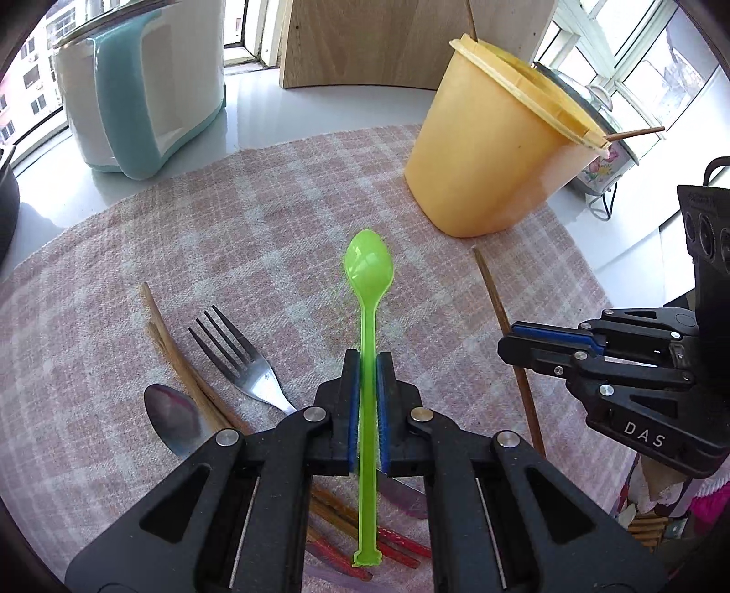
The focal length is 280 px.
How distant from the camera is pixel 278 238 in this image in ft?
0.589

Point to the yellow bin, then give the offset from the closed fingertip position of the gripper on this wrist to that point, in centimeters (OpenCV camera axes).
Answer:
[492,150], offset (7.7, -11.8, 1.4)

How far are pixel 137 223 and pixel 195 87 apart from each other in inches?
4.71

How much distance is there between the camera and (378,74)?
0.312 meters

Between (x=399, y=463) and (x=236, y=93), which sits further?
(x=236, y=93)

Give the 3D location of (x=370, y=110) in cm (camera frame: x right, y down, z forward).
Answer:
(0.5, -21.2, 28.8)

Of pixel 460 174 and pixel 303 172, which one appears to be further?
pixel 303 172

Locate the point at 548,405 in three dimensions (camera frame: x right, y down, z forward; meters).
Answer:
(0.152, 0.098, 0.183)

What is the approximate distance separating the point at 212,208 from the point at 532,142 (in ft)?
0.695

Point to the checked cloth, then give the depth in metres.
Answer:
(255, 205), 0.183 metres

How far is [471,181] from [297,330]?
148 mm

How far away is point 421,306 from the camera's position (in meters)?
0.188

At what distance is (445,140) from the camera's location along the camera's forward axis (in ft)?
0.564

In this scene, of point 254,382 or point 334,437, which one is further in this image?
point 254,382

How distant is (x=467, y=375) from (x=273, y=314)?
13.2 cm

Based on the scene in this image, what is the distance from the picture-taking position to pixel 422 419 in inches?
2.97

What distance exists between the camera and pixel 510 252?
24.2 centimetres

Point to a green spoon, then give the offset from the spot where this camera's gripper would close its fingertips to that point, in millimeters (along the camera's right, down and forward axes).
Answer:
(369,269), offset (2, -44, 3)

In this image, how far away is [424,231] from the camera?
219mm

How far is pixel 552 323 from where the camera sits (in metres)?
0.222
